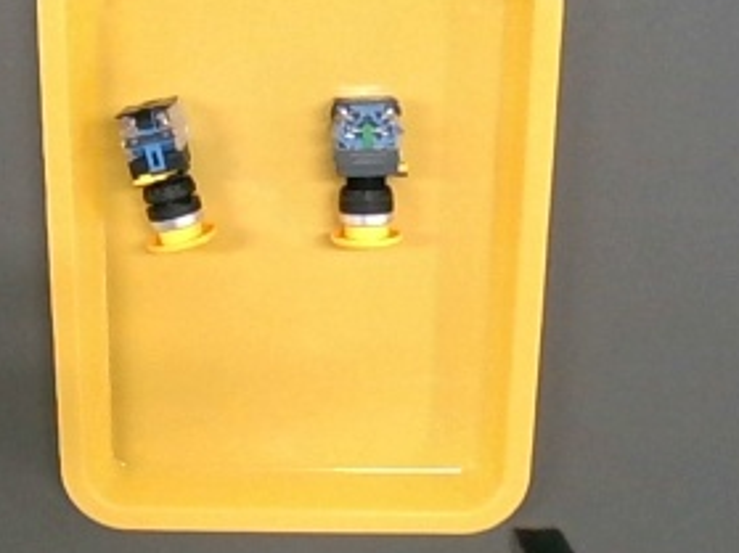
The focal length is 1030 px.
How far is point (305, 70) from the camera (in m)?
0.547
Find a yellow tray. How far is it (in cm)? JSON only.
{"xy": [268, 379], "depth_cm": 59.1}
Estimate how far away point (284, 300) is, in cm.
57.8
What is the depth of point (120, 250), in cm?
57.4
